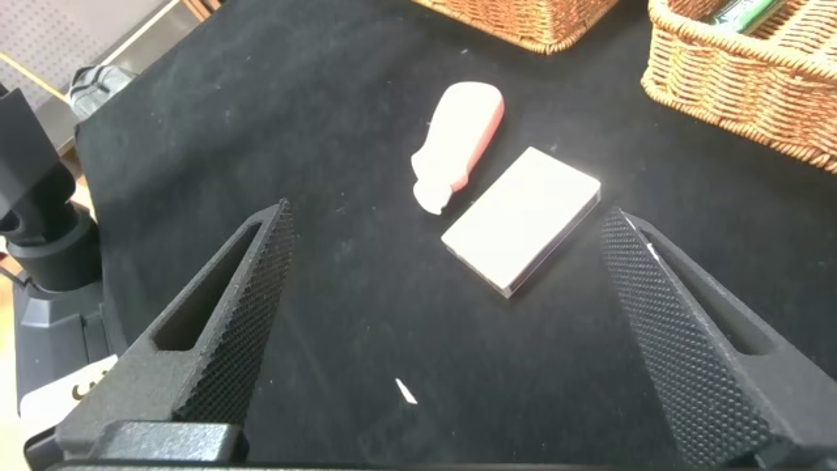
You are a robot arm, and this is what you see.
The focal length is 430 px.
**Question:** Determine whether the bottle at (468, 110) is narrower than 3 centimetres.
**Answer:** no

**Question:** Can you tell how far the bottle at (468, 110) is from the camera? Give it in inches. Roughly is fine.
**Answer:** 13 inches

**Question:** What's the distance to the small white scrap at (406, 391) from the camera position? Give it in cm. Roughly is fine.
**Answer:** 28 centimetres

